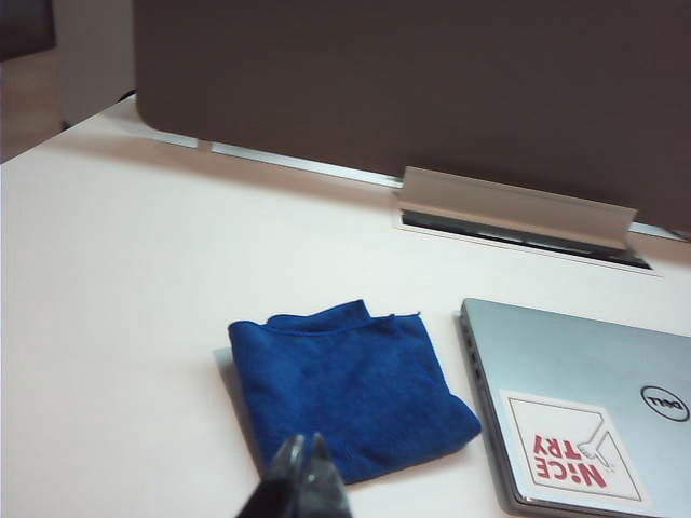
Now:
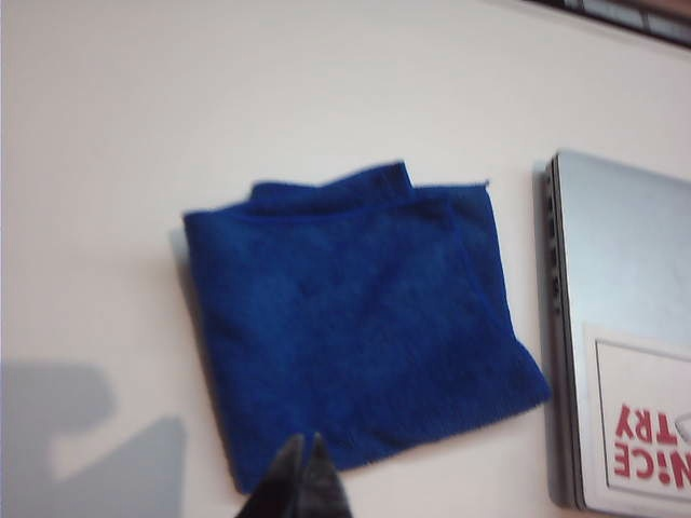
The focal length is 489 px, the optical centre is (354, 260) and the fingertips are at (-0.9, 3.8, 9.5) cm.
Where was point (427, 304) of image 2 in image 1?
[389, 382]
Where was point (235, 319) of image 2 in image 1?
[263, 381]
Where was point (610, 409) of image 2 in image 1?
[527, 437]
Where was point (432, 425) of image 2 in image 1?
[402, 445]
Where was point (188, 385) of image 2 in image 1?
[229, 433]
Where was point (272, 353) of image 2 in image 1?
[288, 403]
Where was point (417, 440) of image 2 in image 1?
[393, 456]
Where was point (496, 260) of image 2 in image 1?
[433, 357]
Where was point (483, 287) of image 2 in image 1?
[427, 373]
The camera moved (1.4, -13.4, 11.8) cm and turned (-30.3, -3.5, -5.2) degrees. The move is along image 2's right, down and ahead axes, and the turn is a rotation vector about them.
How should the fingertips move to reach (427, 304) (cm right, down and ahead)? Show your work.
Match in image 1: (389, 382)
Lens distortion: small
Without the rotation = (389, 382) rotated by (30.3, 3.5, 5.2) degrees = (421, 122)
Shift in y = 122 - 304 = -182 px
Pixels from centre = 122 - 260 = -138 px
Depth = (focal length * move down - pixels from centre * move ahead) / shift = (489 * (-13.4) - (-138) * 11.8) / (-182) = (-6552.6 - (-1628.4)) / (-182) = -4924.2 / (-182) = 27.1 cm
Right of the camera = (x - centre x) * depth / focal length = (427 - 354) * 27.1 / 489 = 4.0 cm
Down from the camera = (y - centre y) * depth / focal length = (304 - 260) * 27.1 / 489 = 2.4 cm
From the fingertips = (right, down, depth) - fingertips = (4.0, 2.4, 27.1) - (-0.9, 3.8, 9.5) = (4.9, -1.4, 17.6) cm
Between the fingers? no
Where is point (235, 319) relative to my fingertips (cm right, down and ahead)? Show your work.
Match in image 1: (263, 381)
Lens distortion: small
Without the rotation = (263, 381) rotated by (30.3, 3.5, 5.2) degrees = (294, 109)
Shift in y = 109 - 319 = -210 px
Pixels from centre = 109 - 260 = -151 px
Depth = (focal length * move down - pixels from centre * move ahead) / shift = (489 * (-13.4) - (-151) * 11.8) / (-210) = (-6552.6 - (-1781.8)) / (-210) = -4770.8 / (-210) = 22.7 cm
Right of the camera = (x - centre x) * depth / focal length = (235 - 354) * 22.7 / 489 = -5.5 cm
Down from the camera = (y - centre y) * depth / focal length = (319 - 260) * 22.7 / 489 = 2.7 cm
From the fingertips = (right, down, depth) - fingertips = (-5.5, 2.7, 22.7) - (-0.9, 3.8, 9.5) = (-4.6, -1.1, 13.2) cm
Between the fingers? no
